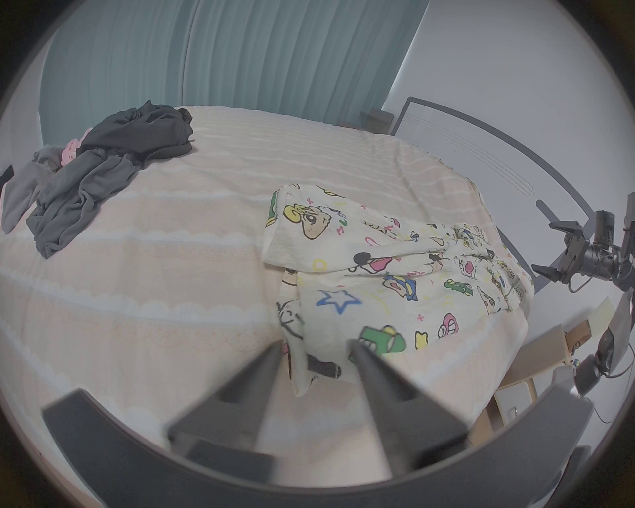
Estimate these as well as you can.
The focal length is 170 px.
Give me the depth of pixel 406,357.
About 12.7 centimeters
Say the depth of pixel 304,209.
About 15.1 centimeters
What is the distance between pixel 322,149 and pixel 406,357, measured point to point?
About 53.7 centimeters
